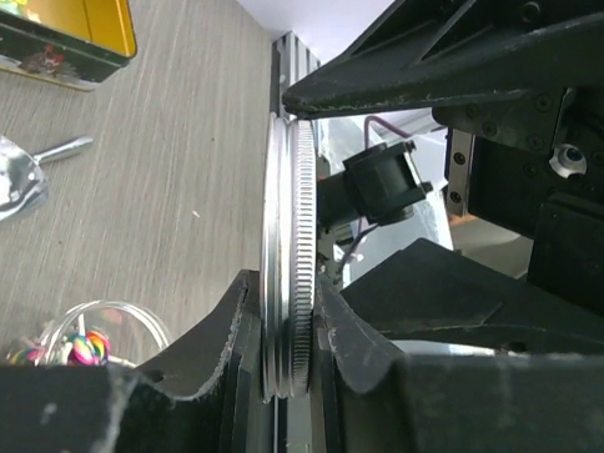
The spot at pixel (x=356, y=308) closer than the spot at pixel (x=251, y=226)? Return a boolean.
true
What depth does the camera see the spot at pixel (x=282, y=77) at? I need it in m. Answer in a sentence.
From the viewpoint of this photo, the spot at pixel (x=282, y=77) is 0.681 m away.
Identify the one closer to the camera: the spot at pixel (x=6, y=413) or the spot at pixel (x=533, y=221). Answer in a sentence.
In the comparison between the spot at pixel (x=6, y=413) and the spot at pixel (x=533, y=221), the closer to the camera is the spot at pixel (x=6, y=413).
